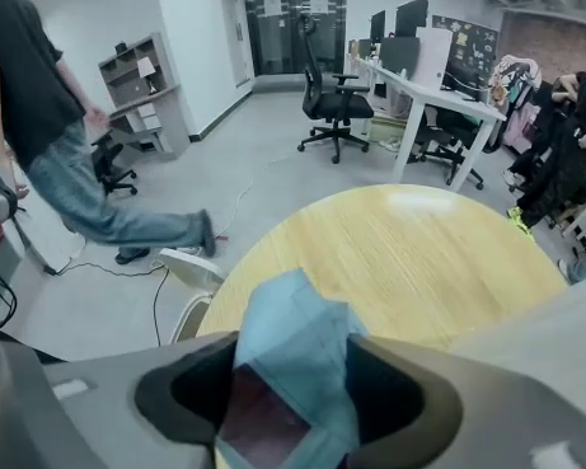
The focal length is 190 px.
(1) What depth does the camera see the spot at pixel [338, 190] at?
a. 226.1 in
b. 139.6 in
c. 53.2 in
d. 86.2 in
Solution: c
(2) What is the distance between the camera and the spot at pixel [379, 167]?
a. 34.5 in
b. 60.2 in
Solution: b
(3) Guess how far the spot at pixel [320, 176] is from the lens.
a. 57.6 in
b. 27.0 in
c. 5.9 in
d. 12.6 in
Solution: a
